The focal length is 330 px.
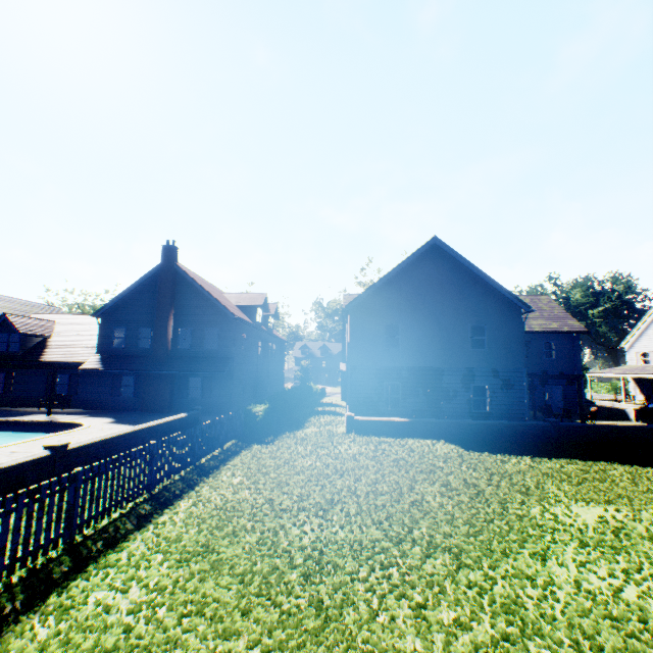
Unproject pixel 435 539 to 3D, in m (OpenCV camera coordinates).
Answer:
(2.11, 4.13, 6.33)

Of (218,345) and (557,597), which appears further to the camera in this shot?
(218,345)

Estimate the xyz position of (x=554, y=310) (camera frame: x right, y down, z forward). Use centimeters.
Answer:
(2200, -153, 3150)

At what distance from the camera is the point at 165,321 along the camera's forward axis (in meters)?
23.6

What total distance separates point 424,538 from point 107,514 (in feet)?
21.7

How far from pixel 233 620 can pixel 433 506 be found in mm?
5237

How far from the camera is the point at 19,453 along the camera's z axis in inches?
463

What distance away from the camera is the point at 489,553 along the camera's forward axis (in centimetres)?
589

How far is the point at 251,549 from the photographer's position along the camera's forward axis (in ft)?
19.2

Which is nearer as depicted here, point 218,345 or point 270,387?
point 218,345

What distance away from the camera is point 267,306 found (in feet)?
107

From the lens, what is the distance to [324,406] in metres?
27.7

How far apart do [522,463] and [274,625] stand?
11.1 meters

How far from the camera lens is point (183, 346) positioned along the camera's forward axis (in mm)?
30031

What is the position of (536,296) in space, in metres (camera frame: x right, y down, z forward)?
(21.91, -3.15, 34.12)

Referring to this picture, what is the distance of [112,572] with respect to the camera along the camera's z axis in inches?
204

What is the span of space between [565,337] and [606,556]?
28.0m

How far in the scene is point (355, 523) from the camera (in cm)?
676

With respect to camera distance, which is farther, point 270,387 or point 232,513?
point 270,387

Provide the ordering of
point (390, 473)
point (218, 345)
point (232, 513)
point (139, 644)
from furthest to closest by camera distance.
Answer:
point (218, 345), point (390, 473), point (232, 513), point (139, 644)

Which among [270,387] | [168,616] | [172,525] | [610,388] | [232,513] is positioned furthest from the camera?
[610,388]

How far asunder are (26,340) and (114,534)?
2709 centimetres

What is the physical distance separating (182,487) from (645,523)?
438 inches
